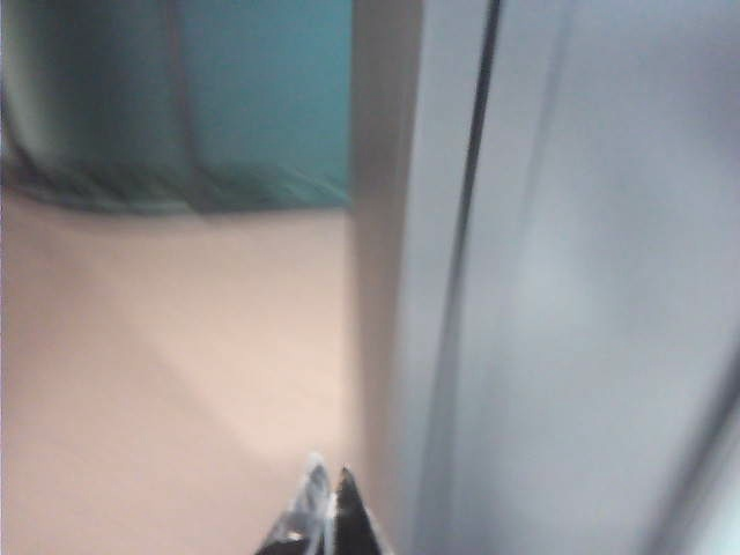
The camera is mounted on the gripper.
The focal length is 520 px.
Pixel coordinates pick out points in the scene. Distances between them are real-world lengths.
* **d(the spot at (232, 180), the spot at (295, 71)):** 0.61 meters
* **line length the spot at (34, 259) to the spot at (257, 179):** 1.04 meters
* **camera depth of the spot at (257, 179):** 2.62 meters
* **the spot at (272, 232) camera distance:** 2.63 meters
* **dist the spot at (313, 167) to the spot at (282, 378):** 1.31 meters
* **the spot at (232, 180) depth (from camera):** 2.59 meters
